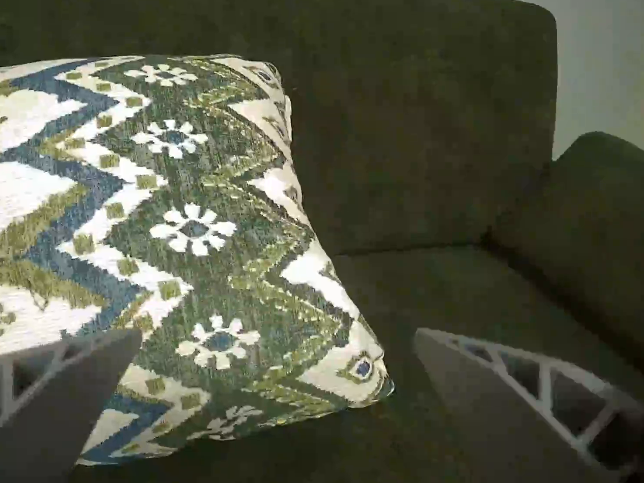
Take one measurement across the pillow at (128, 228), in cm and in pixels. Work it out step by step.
Real size ≈ 34.5 cm
Edge pixels: (96, 59), (171, 452)
Apparent size = √((171 − 96)² + (452 − 59)²) = 400 px
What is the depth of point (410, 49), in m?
0.631
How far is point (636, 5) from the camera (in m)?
1.158
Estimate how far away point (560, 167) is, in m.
0.683
